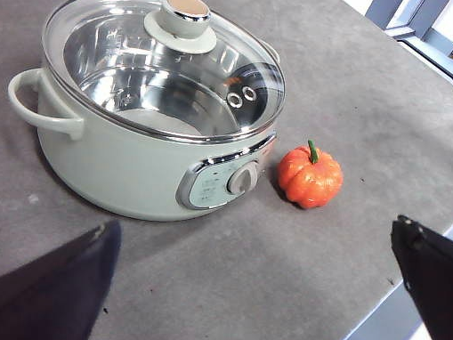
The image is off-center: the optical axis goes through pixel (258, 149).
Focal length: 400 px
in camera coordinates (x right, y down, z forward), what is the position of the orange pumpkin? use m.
(0.063, 0.033, 0.494)
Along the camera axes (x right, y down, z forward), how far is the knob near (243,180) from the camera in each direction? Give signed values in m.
(-0.015, 0.031, 0.395)
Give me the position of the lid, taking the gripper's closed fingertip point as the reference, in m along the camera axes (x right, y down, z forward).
(-0.157, -0.122, 0.342)
